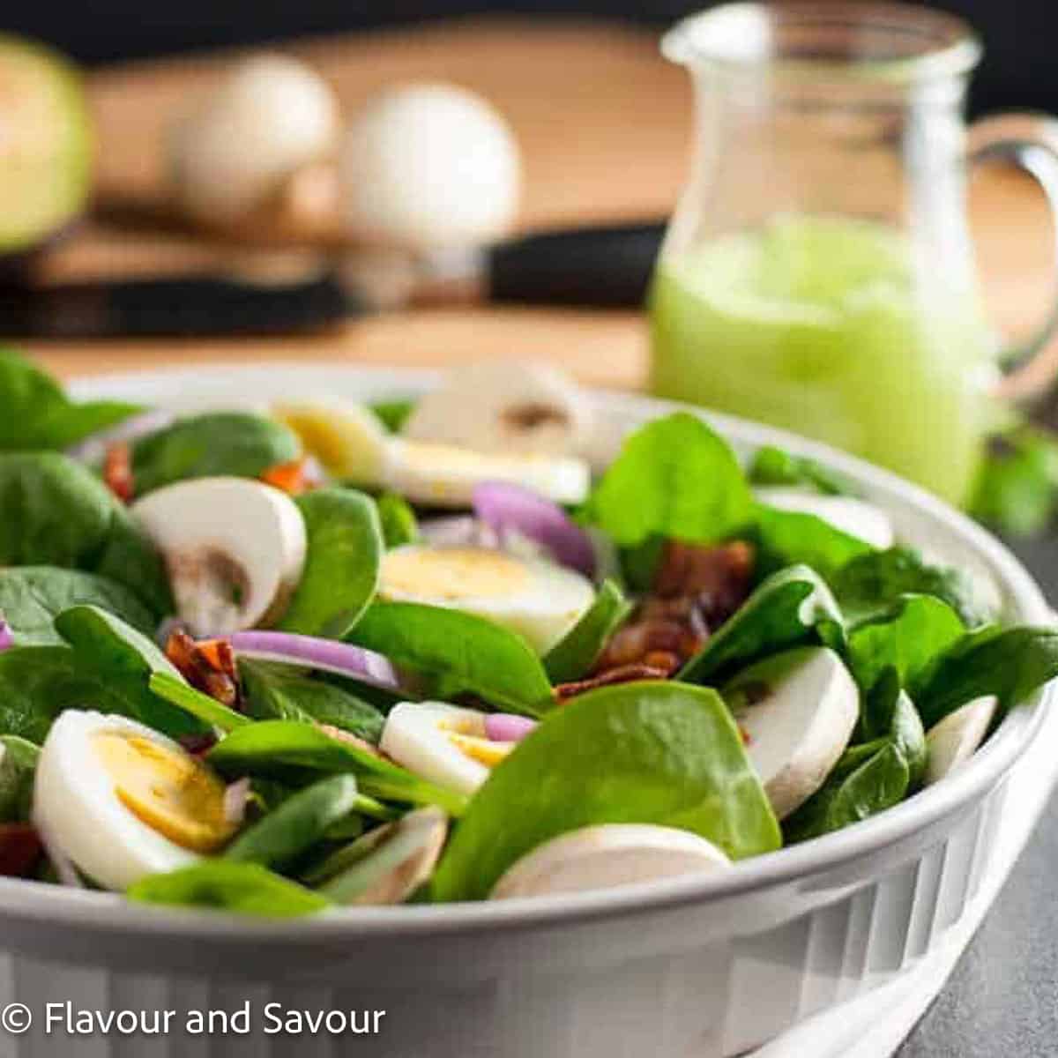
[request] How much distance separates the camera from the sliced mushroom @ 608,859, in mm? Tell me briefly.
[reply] The camera sees the sliced mushroom @ 608,859 at a depth of 657 millimeters.
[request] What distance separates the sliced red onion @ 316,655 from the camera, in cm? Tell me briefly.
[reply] The range from the camera to the sliced red onion @ 316,655 is 74.5 centimeters.
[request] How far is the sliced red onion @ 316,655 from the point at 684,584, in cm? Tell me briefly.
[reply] distance from the sliced red onion @ 316,655 to the point at 684,584 is roughly 12.1 centimeters
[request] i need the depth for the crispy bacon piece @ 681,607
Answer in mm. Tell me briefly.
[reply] Along the camera's viewing axis, the crispy bacon piece @ 681,607 is 817 millimeters out.
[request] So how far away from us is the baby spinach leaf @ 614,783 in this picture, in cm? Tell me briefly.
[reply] The distance from the camera to the baby spinach leaf @ 614,783 is 67.3 centimeters.
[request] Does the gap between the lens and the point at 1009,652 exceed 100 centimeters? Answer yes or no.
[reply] No
